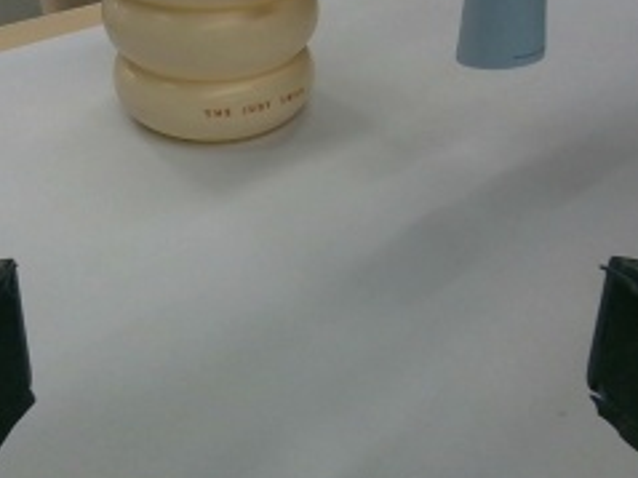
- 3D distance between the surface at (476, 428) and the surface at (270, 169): 15 centimetres
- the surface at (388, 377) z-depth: 19 centimetres
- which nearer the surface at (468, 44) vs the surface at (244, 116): The surface at (468, 44)
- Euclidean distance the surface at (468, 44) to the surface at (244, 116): 10 centimetres
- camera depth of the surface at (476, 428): 18 centimetres
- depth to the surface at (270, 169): 27 centimetres
